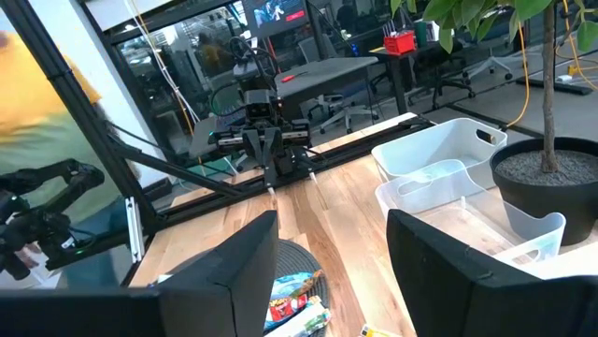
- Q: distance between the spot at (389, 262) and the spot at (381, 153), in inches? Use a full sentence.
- The 3D distance between the spot at (389, 262) and the spot at (381, 153) comes to 8.9 in.
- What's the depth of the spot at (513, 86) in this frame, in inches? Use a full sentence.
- Seen from the camera, the spot at (513, 86) lies at a depth of 125.2 in.
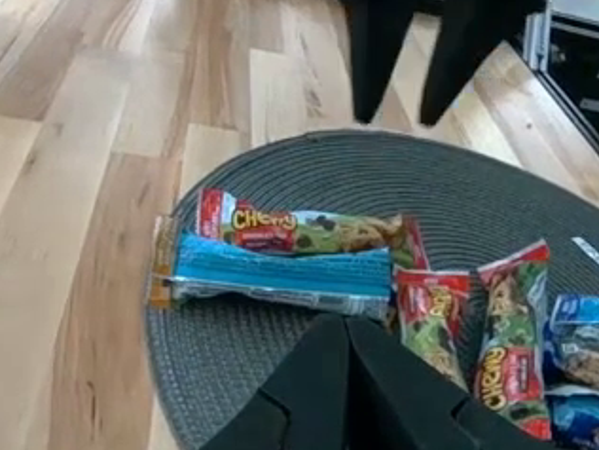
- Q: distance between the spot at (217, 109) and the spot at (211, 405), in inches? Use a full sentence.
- The 3D distance between the spot at (217, 109) and the spot at (211, 405) comes to 9.9 in.
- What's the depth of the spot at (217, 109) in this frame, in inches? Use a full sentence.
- Seen from the camera, the spot at (217, 109) lies at a depth of 17.5 in.
